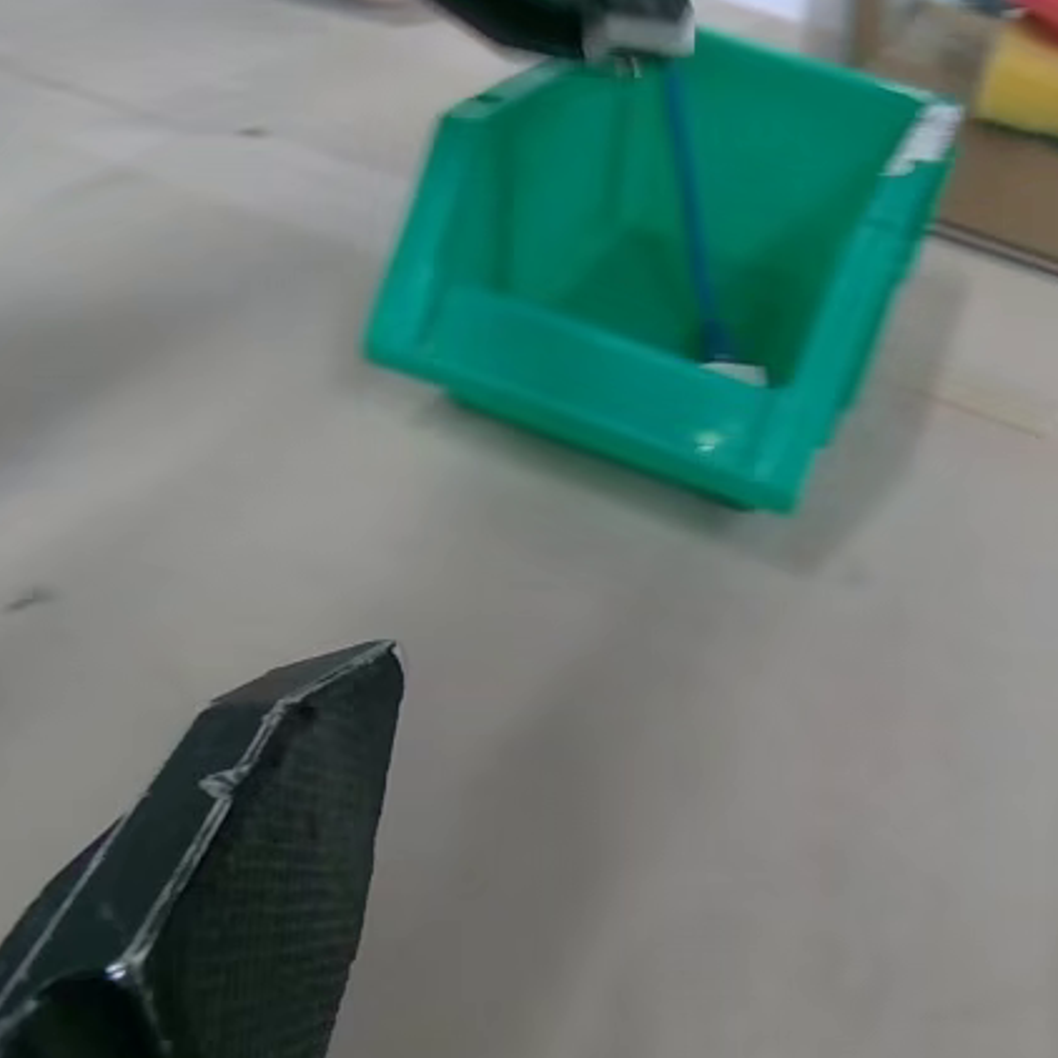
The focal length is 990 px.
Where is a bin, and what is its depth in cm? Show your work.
Pixel: (628, 432)
Edges: (430, 151), (886, 320)
Size in pixels = √((886 − 430)² + (320 − 151)²) = 486 px
Actual size ≈ 11.9 cm
Depth = focal length × actual size ÷ size in pixels = 990 × 11.9 ÷ 486 = 24.2 cm
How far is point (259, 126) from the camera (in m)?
0.388
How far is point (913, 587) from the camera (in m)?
0.257
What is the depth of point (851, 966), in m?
0.171
